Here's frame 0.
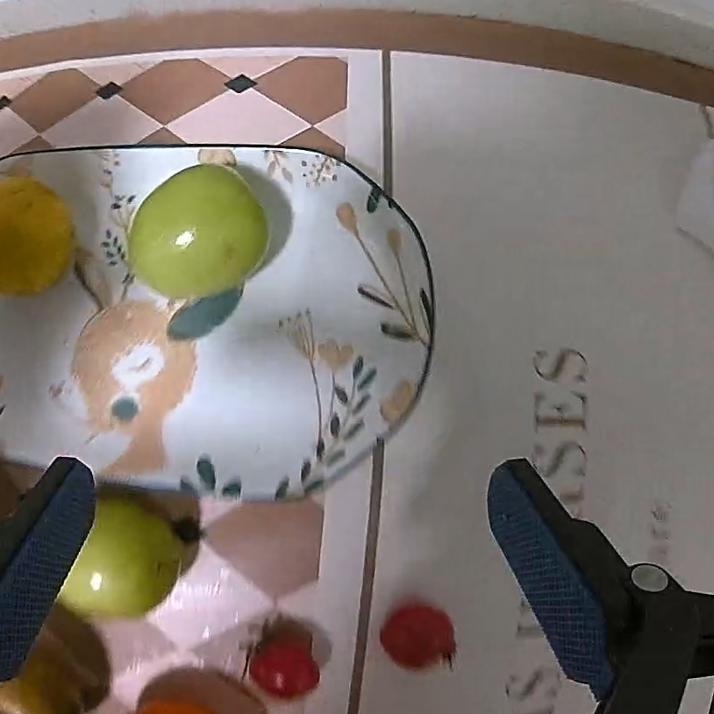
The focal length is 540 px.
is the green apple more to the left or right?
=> left
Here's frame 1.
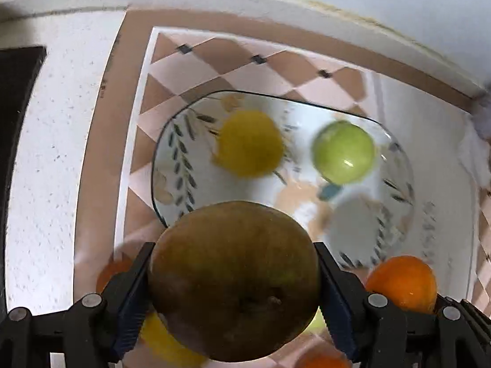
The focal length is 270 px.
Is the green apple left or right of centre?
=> right
